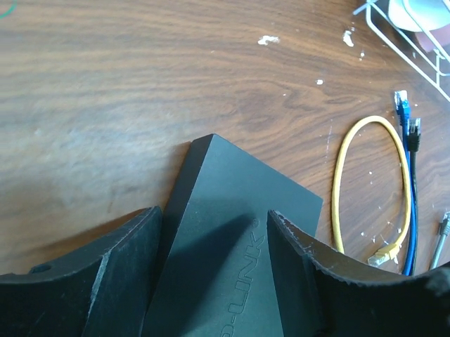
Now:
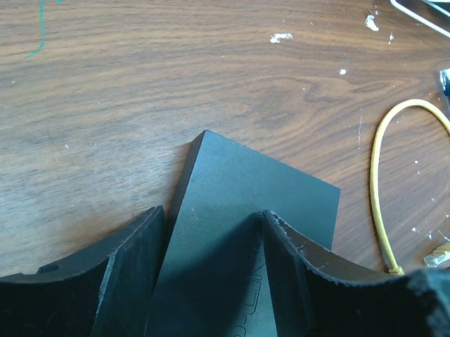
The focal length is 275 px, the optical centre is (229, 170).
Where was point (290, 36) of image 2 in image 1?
[277, 40]
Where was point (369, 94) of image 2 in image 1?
[339, 106]
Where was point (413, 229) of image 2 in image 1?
[362, 233]
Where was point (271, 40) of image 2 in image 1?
[259, 41]
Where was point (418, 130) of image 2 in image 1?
[375, 144]
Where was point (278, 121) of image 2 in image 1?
[259, 124]
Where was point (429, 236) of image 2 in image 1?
[373, 240]
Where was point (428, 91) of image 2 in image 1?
[386, 109]
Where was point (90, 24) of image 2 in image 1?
out of view
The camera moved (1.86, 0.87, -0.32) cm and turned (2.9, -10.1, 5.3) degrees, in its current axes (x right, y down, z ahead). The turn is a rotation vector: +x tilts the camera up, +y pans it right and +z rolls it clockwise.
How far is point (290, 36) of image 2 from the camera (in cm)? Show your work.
In image 1: (277, 40)
Lens distortion: small
Without the rotation = (277, 40) rotated by (-2.9, 10.1, -5.3) degrees = (315, 45)
Parallax in x = 315 - 290 = 25 px
Pixels from centre = 315 - 229 = 86 px
Depth = (focal length * move right - pixels from centre * move ahead) / parallax = (275 * 1.86 - 86 * (-0.32)) / 25 = (511.5 - (-27.52)) / 25 = 539.02 / 25 = 21.6 cm
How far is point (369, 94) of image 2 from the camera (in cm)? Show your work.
In image 1: (339, 106)
Lens distortion: small
Without the rotation = (339, 106) rotated by (-2.9, 10.1, -5.3) degrees = (392, 102)
Parallax in x = 392 - 369 = 23 px
Pixels from centre = 392 - 229 = 163 px
Depth = (focal length * move right - pixels from centre * move ahead) / parallax = (275 * 1.86 - 163 * (-0.32)) / 23 = (511.5 - (-52.16)) / 23 = 563.66 / 23 = 24.5 cm
